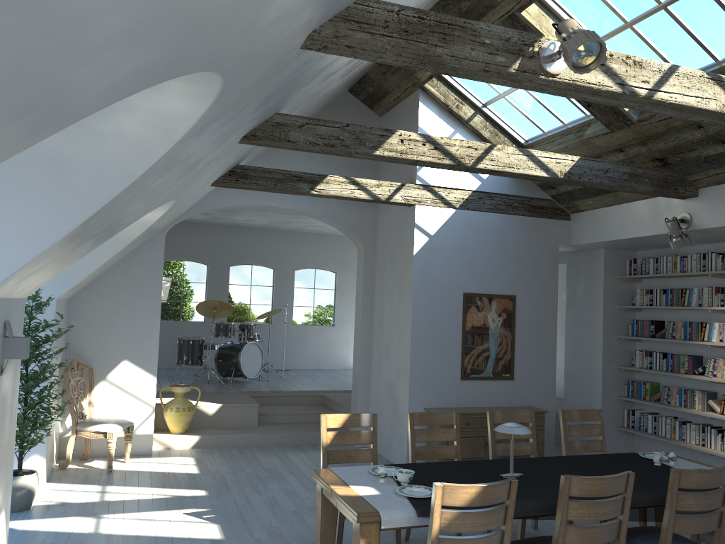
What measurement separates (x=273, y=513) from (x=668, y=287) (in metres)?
5.60

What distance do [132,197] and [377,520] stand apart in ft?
7.51

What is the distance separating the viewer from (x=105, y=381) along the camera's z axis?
7.35 metres

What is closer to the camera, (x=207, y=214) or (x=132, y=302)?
(x=132, y=302)

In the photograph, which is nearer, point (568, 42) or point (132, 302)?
point (568, 42)

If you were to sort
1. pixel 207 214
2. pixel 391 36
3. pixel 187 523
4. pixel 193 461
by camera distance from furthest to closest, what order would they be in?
pixel 207 214
pixel 193 461
pixel 187 523
pixel 391 36

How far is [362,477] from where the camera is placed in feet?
13.4

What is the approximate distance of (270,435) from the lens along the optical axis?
8.24 metres

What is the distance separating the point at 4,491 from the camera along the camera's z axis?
4.06 m

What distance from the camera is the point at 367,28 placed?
301cm

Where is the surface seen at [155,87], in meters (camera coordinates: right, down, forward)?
(-0.88, -0.78, 2.66)

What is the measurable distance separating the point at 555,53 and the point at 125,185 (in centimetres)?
234

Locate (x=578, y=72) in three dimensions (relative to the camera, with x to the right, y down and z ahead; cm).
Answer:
(108, -100, 315)

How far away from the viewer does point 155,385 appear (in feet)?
24.7

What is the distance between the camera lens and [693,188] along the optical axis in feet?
20.6

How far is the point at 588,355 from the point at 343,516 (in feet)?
17.2

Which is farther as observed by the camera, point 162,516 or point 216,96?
point 162,516

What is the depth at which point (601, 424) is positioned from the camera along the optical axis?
5.75 m

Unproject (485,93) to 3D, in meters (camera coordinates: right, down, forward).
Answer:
(1.44, -2.10, 7.38)

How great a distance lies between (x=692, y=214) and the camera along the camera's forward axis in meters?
6.36

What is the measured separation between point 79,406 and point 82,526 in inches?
97.6

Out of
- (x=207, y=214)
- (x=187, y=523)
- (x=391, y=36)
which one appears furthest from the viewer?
(x=207, y=214)

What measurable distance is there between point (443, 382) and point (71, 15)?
670 cm
